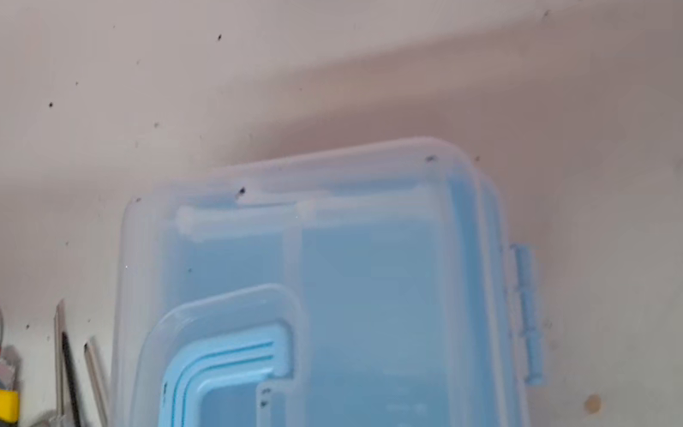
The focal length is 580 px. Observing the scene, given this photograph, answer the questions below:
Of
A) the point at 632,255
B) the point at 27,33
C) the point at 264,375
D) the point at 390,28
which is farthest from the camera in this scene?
the point at 27,33

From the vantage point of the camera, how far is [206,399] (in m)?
0.21

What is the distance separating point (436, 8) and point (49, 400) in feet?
1.12

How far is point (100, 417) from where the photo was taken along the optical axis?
34.6 centimetres

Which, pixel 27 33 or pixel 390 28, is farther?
pixel 27 33

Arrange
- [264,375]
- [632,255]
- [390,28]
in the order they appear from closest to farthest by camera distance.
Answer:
1. [264,375]
2. [632,255]
3. [390,28]

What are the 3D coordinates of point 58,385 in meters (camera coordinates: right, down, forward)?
(-0.187, 0.109, 0.351)

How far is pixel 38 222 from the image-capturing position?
39.7cm

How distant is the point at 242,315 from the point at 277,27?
9.37 inches

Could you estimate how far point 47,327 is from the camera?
1.218 feet

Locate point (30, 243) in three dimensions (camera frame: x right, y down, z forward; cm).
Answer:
(-23.4, 2.1, 39.3)

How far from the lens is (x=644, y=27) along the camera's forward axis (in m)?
0.34

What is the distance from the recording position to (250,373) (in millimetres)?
204

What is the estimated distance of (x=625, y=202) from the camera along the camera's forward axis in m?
0.32

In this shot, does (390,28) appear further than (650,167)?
Yes

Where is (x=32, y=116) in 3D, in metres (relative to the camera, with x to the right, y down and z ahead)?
(-0.253, -0.076, 0.427)

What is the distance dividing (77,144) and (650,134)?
0.35m

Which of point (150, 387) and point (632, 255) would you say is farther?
point (632, 255)

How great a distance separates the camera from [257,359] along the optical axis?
0.20 m

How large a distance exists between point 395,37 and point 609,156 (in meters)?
0.13

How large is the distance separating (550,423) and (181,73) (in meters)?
0.29

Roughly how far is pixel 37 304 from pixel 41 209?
70mm

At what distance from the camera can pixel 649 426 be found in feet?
0.96
